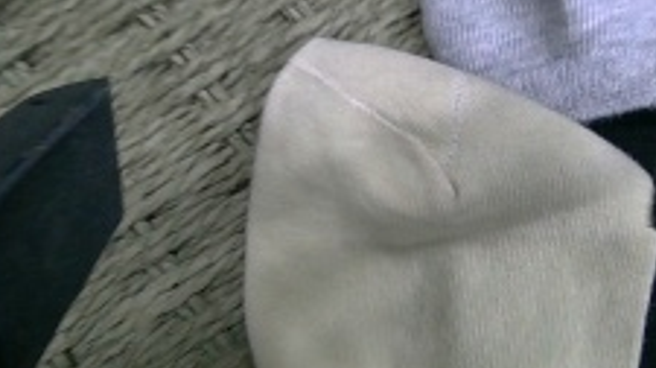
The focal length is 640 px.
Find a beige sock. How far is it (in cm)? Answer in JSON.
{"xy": [453, 249], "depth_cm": 12.0}
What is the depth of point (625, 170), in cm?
11.6
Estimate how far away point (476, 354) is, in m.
0.12
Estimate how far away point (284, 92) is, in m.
0.13
